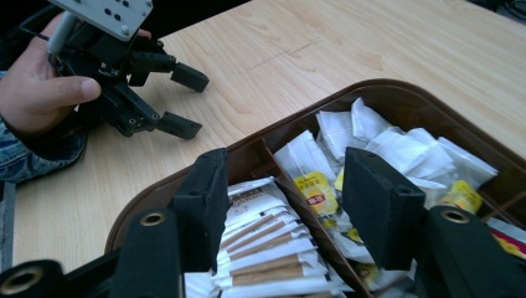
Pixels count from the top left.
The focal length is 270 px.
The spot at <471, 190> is 3.4 centimeters above the work surface.
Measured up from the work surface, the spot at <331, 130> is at 4.9 centimeters.
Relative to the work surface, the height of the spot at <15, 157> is 4.7 centimeters.
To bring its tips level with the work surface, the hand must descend 12.4 centimeters.
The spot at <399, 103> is 4.8 centimeters above the work surface.
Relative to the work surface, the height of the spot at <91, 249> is 0.0 centimeters.
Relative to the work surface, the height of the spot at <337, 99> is 5.7 centimeters.
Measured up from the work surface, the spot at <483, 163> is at 4.8 centimeters.
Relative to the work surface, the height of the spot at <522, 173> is 5.7 centimeters.
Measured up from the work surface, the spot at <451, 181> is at 4.2 centimeters.
